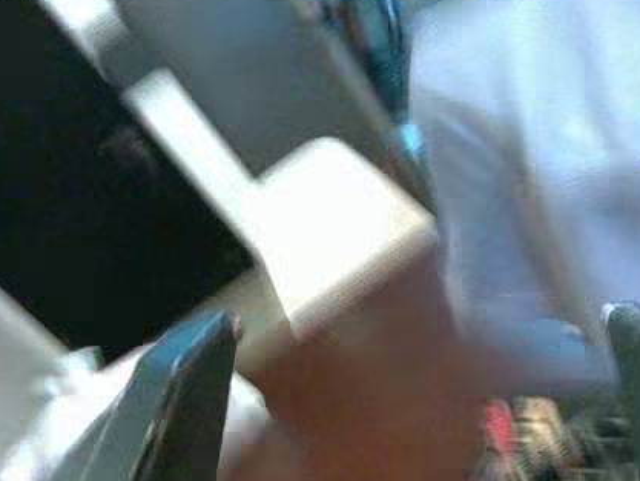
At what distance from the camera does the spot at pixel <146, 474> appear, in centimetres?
approximately 7.2 cm
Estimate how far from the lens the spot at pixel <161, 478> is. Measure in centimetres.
approximately 7.4 cm
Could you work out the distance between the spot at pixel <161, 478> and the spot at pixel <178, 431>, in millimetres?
approximately 7 mm
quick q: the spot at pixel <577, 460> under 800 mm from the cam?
yes
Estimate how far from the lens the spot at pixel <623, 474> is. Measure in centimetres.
approximately 33.1 cm
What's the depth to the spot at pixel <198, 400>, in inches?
approximately 3.4 in
